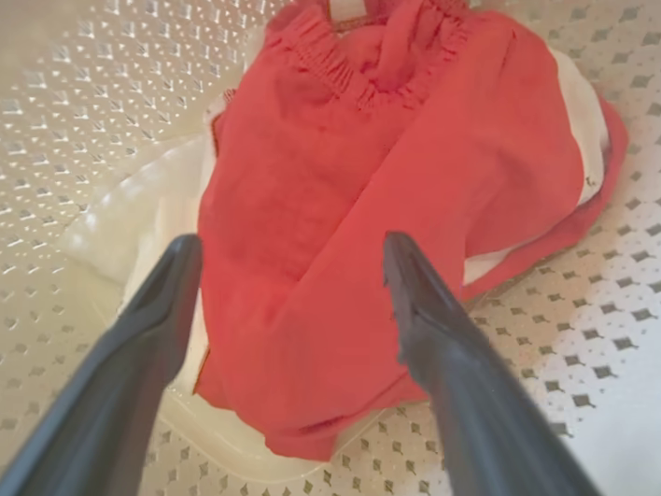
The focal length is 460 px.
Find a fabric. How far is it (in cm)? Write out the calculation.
Pixel: (395, 124)
Edge pixels: (209, 351), (524, 28)
Apparent size = √((524 - 209)² + (351 - 28)²) = 451 px
Actual size ≈ 18.0 cm
Distance from the camera = focal length · actual size / apparent size = 460 · 18.0 / 451 = 18.4 cm
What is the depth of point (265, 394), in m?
0.186
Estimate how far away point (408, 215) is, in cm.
16.5
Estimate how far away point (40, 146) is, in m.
0.176
